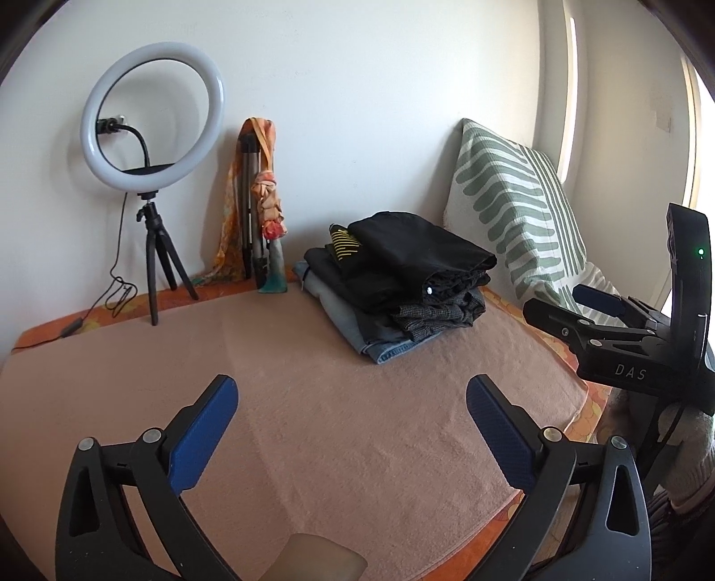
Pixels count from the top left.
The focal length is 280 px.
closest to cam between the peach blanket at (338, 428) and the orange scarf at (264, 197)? the peach blanket
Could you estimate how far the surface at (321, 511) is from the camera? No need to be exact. approx. 20 centimeters
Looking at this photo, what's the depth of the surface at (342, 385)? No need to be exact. approx. 35 centimeters
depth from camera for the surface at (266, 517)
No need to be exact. approx. 19 centimeters
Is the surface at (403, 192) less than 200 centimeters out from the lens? yes
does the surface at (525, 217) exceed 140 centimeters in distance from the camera no
